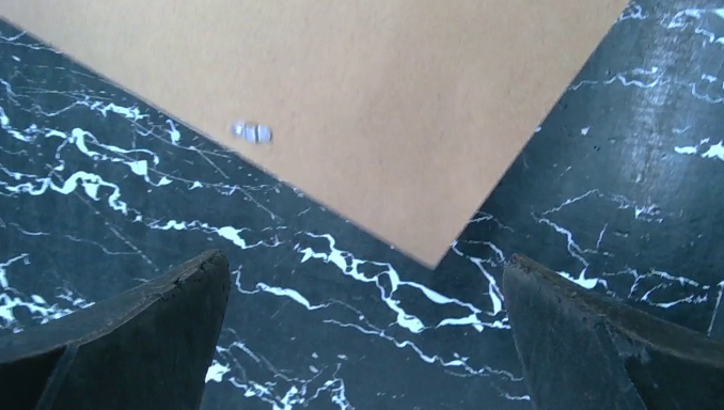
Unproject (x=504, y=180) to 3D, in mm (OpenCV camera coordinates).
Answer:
(97, -16, 310)

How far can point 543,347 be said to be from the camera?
11.5 centimetres

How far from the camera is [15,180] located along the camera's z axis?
1.524 feet

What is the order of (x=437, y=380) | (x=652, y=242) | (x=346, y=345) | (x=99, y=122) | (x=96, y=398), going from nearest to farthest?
(x=96, y=398) → (x=652, y=242) → (x=437, y=380) → (x=346, y=345) → (x=99, y=122)

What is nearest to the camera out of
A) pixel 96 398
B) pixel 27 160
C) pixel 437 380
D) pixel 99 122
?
pixel 96 398

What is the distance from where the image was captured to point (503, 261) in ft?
1.031

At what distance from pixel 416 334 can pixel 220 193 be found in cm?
19.5

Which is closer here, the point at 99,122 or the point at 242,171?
the point at 242,171

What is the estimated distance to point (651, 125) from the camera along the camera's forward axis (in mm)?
278

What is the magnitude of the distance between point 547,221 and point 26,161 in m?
0.482

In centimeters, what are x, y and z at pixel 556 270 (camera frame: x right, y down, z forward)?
(13.0, 4.4, 30.3)

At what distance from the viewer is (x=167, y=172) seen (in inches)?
15.81

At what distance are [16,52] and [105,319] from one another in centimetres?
48.8

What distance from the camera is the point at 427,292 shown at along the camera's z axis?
1.097 feet

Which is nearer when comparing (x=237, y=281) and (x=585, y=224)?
(x=585, y=224)

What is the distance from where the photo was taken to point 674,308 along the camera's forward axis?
28.3 centimetres

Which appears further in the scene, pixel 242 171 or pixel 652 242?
pixel 242 171

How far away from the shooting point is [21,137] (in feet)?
1.497

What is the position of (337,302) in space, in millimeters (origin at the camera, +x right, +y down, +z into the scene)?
(-18, 76, 359)

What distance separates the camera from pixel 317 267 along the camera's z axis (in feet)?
1.187

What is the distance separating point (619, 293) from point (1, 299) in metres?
0.580

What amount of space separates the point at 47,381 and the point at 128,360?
2.2 centimetres

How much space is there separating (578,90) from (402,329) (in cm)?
20.5
